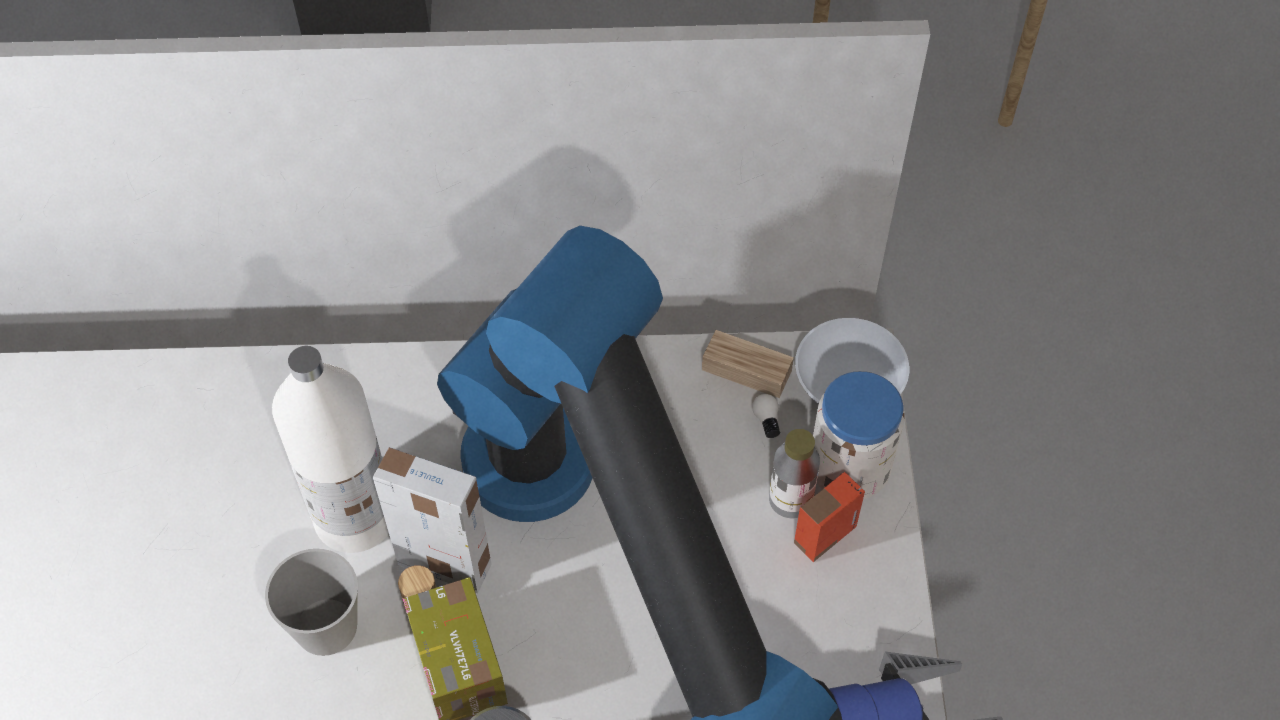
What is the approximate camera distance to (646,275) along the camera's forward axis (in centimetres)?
145.3

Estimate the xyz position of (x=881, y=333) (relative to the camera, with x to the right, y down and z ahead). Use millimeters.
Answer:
(272, -30, 1851)

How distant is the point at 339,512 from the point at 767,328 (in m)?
0.693

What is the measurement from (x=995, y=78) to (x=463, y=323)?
153.7 centimetres

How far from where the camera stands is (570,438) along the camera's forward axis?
176.8 cm

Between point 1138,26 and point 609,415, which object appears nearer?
point 609,415

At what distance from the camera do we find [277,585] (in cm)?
163.3

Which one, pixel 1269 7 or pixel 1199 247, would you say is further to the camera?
pixel 1269 7

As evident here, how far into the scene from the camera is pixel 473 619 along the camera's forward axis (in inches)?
63.46

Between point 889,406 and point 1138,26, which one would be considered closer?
point 889,406

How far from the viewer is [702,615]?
1420mm

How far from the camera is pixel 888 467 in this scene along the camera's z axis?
1.730 meters

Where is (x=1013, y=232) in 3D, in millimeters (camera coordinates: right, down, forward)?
(686, -234, 3014)

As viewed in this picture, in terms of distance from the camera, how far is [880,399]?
168.1cm

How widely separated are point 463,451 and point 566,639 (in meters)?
0.234

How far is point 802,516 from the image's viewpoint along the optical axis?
5.506 feet

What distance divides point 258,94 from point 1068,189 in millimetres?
1805
